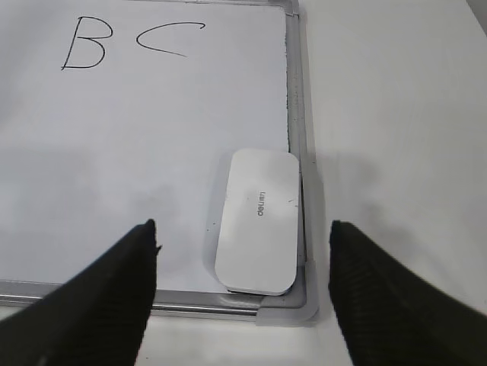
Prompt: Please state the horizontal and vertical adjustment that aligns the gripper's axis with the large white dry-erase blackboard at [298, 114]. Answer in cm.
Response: 7.0 cm right and 4.5 cm down

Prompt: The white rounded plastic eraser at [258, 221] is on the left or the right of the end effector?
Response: right

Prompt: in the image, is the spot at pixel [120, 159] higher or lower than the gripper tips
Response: higher

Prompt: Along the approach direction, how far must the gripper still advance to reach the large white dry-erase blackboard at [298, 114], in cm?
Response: 30.5 cm

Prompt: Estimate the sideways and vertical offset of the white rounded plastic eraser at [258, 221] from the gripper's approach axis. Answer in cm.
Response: 1.6 cm right and 8.8 cm down

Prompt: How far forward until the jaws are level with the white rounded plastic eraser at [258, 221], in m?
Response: 0.153 m

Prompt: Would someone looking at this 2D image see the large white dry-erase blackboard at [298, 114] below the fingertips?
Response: no

